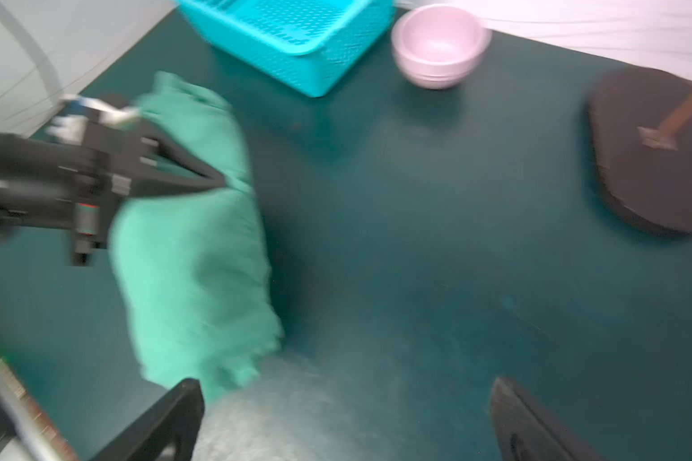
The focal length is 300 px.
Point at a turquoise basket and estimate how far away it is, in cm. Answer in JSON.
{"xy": [298, 19], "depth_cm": 55.3}
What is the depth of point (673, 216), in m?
0.310
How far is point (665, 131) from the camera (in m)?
0.351
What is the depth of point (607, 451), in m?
0.252
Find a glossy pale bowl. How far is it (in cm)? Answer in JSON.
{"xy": [442, 38], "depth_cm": 43.8}
